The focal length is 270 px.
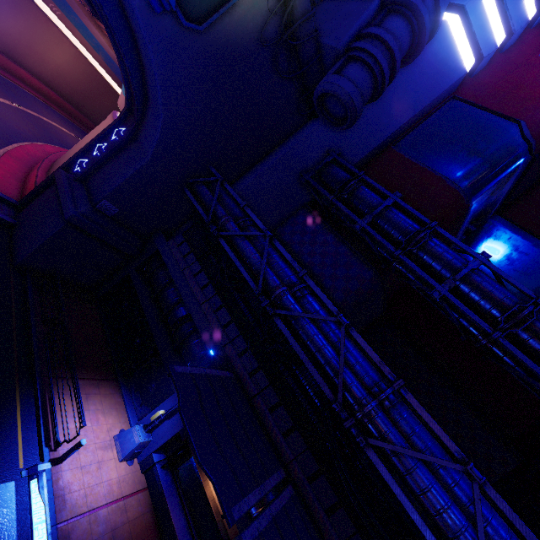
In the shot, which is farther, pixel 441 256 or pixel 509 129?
pixel 509 129

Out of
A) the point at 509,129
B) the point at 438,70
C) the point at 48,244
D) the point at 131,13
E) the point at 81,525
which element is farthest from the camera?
the point at 438,70

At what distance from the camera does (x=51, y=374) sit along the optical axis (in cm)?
1102

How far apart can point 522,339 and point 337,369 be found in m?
8.13

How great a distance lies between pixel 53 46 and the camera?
1284 inches

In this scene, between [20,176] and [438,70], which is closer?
[438,70]

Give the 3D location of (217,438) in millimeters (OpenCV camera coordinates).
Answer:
(-1449, 4625, 7418)

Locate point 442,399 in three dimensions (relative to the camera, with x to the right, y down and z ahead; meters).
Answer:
(11.33, 8.51, 17.73)

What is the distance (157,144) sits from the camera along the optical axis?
44.0 ft

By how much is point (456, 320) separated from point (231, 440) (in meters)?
10.9

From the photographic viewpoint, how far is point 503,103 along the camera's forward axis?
16.7 meters

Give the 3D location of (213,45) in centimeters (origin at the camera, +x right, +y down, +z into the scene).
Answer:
(-246, -984, 1186)

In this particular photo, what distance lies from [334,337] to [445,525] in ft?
18.4

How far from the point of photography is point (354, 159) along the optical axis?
17812mm

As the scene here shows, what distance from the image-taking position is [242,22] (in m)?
11.8

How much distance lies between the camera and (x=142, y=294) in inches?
602

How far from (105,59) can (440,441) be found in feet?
174

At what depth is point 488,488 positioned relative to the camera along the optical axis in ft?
22.4

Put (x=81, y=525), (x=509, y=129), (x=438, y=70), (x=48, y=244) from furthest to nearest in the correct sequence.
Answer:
(x=438, y=70)
(x=509, y=129)
(x=48, y=244)
(x=81, y=525)

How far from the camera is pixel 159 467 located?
37.6ft

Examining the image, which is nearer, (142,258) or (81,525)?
(81,525)

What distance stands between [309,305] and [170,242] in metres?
9.56

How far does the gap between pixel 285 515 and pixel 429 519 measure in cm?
410
